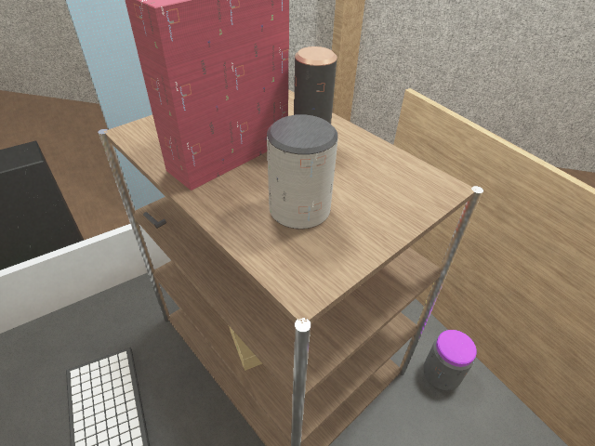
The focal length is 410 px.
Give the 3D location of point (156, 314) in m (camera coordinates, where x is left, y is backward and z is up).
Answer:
(0.334, -0.970, -0.217)

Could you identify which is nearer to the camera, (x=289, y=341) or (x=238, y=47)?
(x=238, y=47)

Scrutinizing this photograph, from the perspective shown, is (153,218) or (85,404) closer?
(153,218)

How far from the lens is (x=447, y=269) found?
63.5 cm

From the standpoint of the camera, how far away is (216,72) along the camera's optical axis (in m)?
0.45

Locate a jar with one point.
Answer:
(449, 360)

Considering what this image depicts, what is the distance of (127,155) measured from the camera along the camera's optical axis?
57.3cm

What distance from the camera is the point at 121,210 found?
8.238 ft

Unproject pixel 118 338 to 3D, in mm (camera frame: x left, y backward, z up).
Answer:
(404, -921, -261)

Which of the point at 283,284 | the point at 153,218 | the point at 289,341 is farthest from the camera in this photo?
the point at 153,218

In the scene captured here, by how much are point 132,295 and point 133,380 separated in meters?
0.23

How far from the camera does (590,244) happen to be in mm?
918

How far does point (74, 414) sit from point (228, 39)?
74.8 centimetres

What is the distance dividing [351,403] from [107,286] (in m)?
0.70

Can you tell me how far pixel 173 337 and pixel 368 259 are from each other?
642 millimetres

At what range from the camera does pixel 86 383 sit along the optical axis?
2.715 ft

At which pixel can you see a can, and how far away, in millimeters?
(300,170), 411 millimeters

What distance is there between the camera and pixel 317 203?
0.45 metres

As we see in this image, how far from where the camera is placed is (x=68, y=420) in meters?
0.79
